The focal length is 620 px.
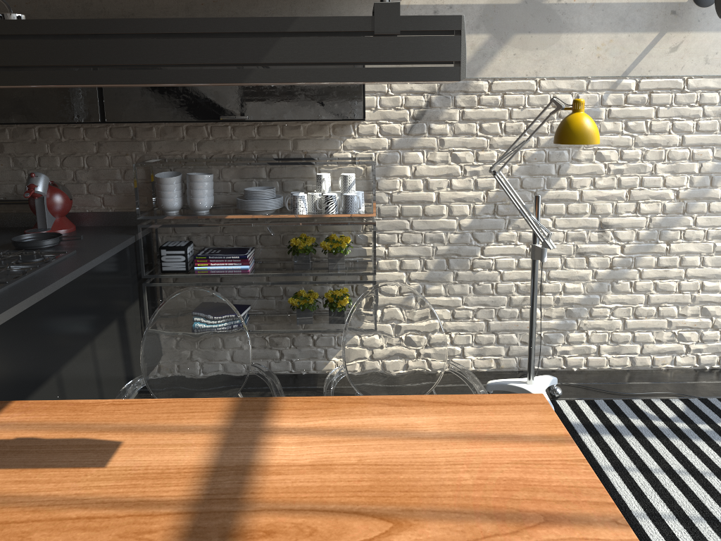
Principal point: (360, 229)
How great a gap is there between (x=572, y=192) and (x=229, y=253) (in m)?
1.96

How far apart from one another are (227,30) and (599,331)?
3.23 metres

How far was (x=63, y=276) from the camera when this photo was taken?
98.1 inches

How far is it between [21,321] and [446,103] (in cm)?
233

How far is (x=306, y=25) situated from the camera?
114cm

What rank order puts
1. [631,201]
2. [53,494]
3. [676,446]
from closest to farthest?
[53,494] < [676,446] < [631,201]

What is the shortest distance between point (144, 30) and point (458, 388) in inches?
113

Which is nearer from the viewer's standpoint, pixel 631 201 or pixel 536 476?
pixel 536 476

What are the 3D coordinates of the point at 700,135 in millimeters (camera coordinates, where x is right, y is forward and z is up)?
(1912, 3500, 530)

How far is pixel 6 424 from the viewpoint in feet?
5.61

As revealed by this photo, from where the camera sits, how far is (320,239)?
3572 millimetres

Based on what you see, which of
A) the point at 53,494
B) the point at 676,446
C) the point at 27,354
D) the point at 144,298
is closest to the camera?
the point at 53,494

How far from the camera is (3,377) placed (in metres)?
2.06

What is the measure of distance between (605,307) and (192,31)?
10.5ft

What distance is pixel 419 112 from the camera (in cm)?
346

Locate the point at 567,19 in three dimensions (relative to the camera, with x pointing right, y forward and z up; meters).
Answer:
(1.12, 3.37, 1.14)

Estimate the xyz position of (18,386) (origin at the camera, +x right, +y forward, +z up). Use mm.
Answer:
(-1182, 2154, -540)

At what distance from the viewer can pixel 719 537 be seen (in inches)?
90.2

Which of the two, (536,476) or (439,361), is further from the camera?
(439,361)

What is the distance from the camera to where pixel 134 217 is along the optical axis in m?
3.54

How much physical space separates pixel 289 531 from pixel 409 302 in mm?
1098

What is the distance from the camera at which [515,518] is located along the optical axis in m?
1.30
